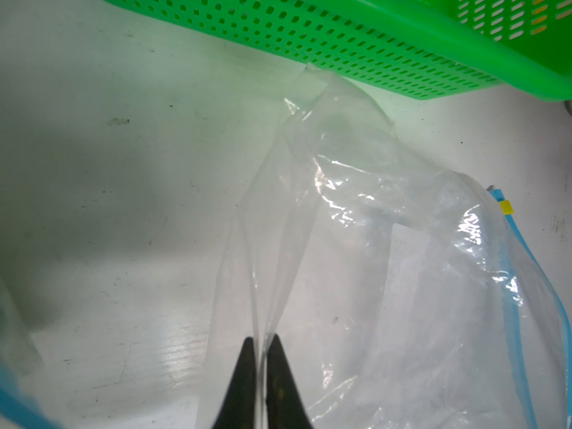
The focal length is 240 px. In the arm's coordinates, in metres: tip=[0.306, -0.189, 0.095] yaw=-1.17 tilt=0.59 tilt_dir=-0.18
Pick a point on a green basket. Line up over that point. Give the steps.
Green basket: pixel (390, 49)
Spot straight below the gripper: (259, 345)
Error right in the picture ~ 0.092 m
Error up in the picture ~ 0.143 m
Picture right, in the arm's axes = (cos(yaw), sin(yaw)) = (cos(-1.17), sin(-1.17)) = (0.390, -0.921)
Picture up, in the arm's axes = (-sin(yaw), cos(yaw)) = (0.921, 0.390)
Move = error right * picture right + error up * picture up = 0.092 * (0.390, -0.921) + 0.143 * (0.921, 0.390) = (0.168, -0.029) m
New position = tip + move = (0.306, -0.189) + (0.168, -0.029) = (0.474, -0.218) m
Length of the move = sqrt(0.168**2 + (-0.029)**2) = 0.170 m
Lined up to begin with (within 0.02 m)? 0.170 >= 0.02, so no
